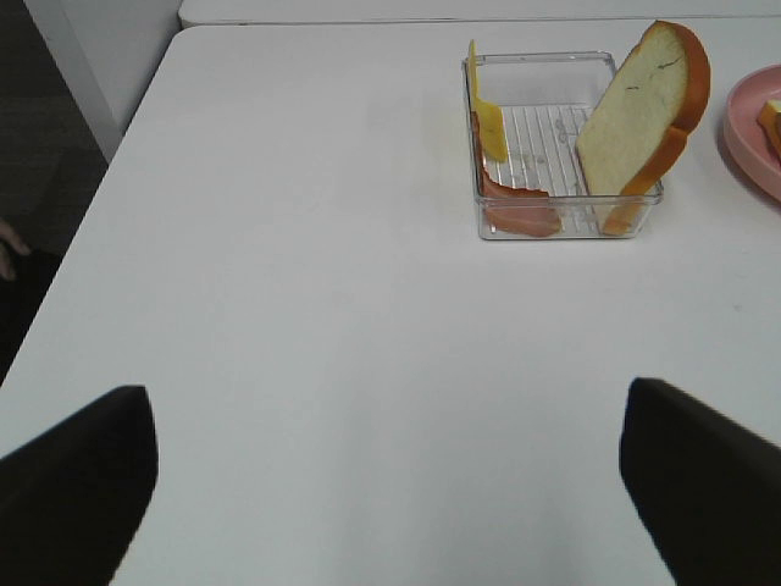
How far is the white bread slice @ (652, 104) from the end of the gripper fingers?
38.1 cm
